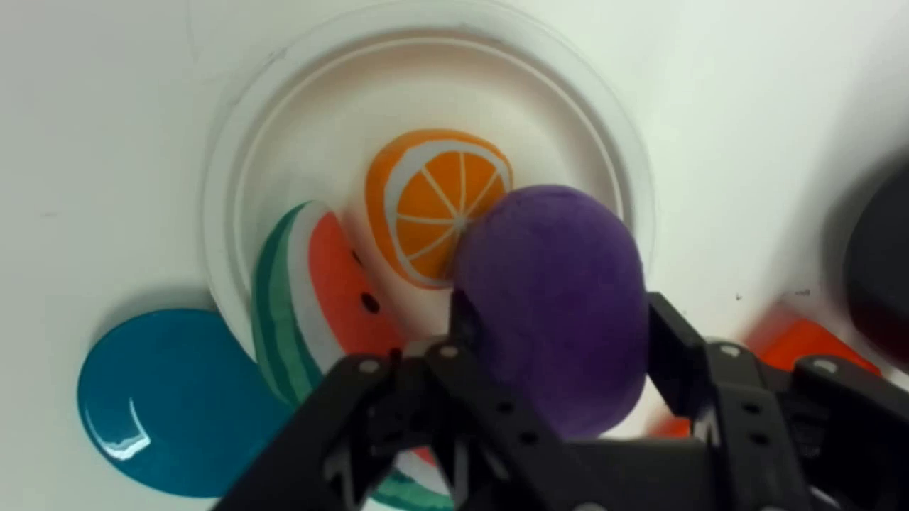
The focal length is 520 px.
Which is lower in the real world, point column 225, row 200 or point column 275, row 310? Point column 225, row 200.
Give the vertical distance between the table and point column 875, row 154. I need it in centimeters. 0cm.
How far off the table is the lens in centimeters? 21cm.
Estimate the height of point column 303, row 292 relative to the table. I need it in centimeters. 5cm.
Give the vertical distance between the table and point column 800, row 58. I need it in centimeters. 0cm.
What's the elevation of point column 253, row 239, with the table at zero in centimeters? 2cm.
